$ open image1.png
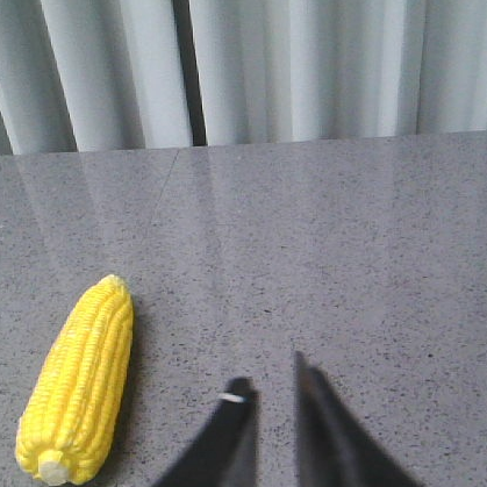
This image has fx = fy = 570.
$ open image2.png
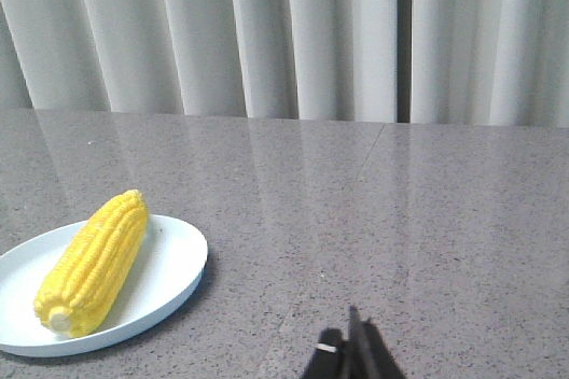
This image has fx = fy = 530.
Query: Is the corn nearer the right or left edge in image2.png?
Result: left
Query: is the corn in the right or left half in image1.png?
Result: left
